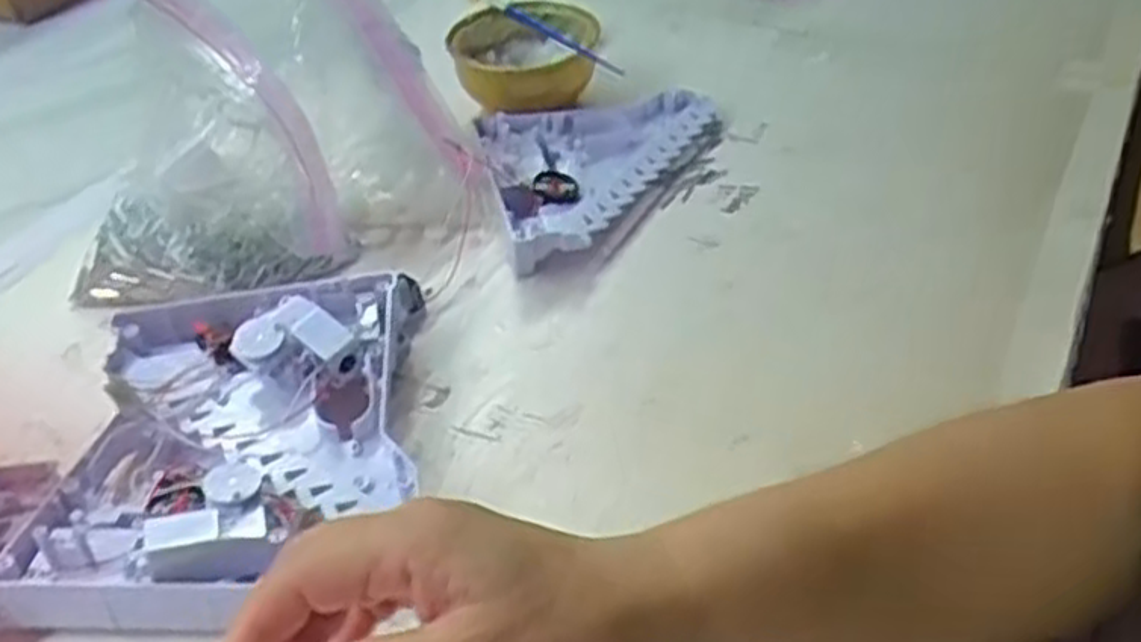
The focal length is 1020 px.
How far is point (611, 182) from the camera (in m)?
0.595
